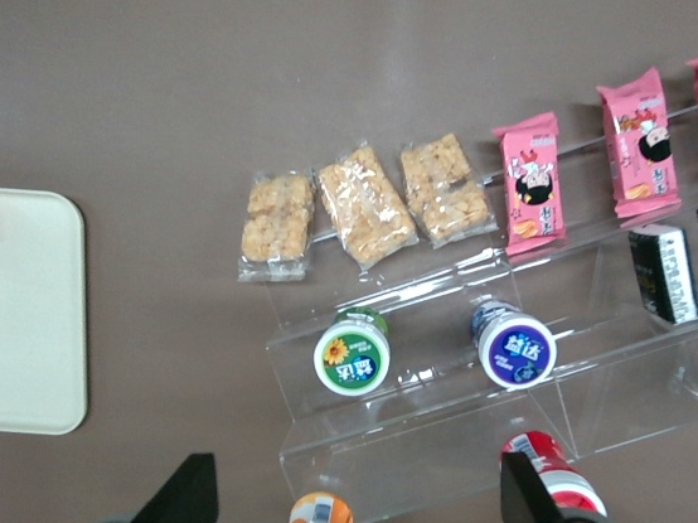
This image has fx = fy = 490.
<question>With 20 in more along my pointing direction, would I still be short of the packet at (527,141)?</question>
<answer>no</answer>
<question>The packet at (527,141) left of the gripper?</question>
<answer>no</answer>
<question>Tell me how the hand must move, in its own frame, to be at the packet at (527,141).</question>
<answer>right: 5.0 in, up: 5.9 in, forward: 11.8 in</answer>
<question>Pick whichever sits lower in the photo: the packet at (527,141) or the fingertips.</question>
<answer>the fingertips</answer>
